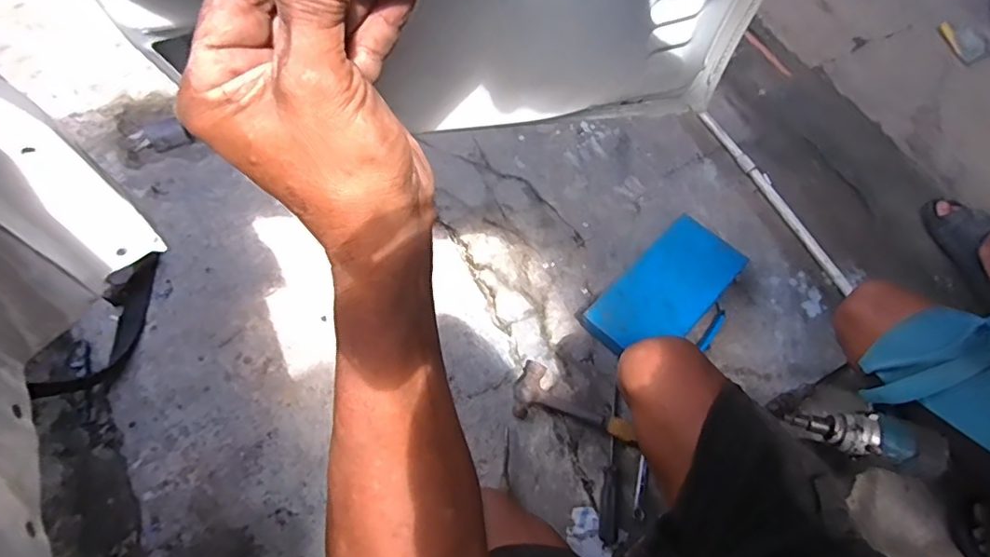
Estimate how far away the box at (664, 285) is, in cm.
97.0
